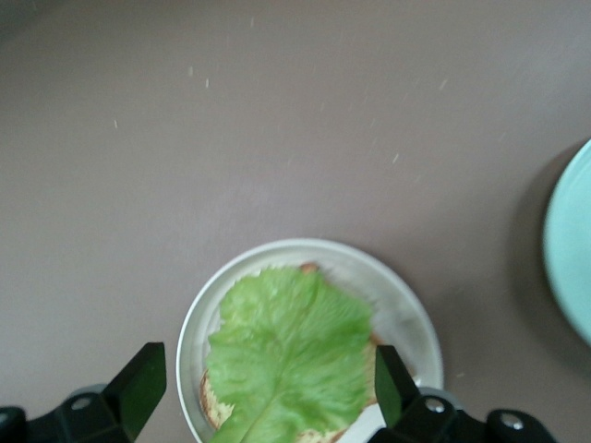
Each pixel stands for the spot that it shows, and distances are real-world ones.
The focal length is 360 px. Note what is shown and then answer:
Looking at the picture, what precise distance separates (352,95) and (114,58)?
0.219m

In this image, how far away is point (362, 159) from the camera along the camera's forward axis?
28.9 cm

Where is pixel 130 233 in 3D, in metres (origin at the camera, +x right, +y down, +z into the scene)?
(-0.148, 0.009, 0.315)

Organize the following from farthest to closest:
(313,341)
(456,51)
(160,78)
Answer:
(160,78), (456,51), (313,341)

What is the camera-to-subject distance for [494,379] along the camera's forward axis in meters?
0.269

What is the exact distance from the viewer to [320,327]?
10.08 inches

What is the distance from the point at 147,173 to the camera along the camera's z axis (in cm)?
31.4

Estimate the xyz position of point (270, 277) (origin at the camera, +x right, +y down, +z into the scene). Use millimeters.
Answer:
(-21, 41, 270)

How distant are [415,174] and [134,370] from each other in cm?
23.6

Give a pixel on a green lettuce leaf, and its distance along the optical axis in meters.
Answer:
[291,346], 0.257 meters

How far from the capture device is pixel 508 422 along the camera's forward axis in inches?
3.72

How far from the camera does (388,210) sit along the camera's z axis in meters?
0.285

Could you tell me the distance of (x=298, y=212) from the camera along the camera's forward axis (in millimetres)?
295

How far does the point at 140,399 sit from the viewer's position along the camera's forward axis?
0.412 ft

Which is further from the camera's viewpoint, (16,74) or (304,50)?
(16,74)

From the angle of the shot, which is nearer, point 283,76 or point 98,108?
point 283,76

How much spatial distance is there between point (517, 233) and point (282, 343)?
196mm

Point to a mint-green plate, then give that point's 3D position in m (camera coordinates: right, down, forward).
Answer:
[572,249], at (0.195, 0.019, 0.251)

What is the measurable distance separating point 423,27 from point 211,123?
19.1 centimetres
